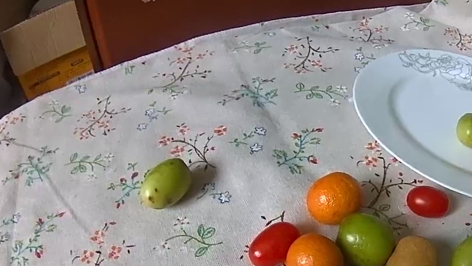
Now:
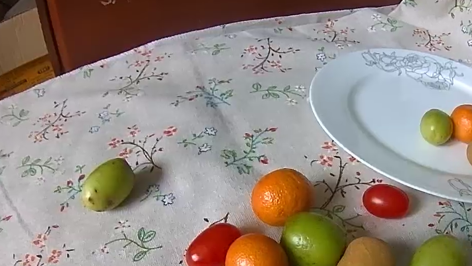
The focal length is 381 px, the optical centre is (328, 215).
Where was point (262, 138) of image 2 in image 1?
[310, 138]
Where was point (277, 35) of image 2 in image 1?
[316, 34]
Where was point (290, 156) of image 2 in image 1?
[337, 156]
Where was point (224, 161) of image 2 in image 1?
[275, 160]
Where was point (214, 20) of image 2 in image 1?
[253, 17]
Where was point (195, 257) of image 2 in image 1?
[258, 254]
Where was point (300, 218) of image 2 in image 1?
[354, 219]
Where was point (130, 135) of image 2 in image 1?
[180, 133]
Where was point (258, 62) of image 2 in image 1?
[299, 62]
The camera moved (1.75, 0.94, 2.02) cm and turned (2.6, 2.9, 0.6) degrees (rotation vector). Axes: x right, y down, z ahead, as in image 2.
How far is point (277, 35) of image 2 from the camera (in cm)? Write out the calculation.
In image 1: (316, 34)
Lens distortion: too large to triangulate
Depth ≈ 35.9 cm
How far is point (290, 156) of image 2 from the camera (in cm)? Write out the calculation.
In image 1: (337, 156)
Lens distortion: small
With the camera's turn undone = (337, 156) rotated by (-2.6, -2.9, -0.6) degrees = (317, 174)
Disparity in x = 317 - 290 = 27 px
Pixels from centre = 317 - 328 = -11 px
Depth = (focal length · move right - pixels from centre · move ahead) / disparity = (381 · 1.75 - (-11) · 2.02) / 27 = (666.75 - (-22.22)) / 27 = 688.97 / 27 = 25.5 cm
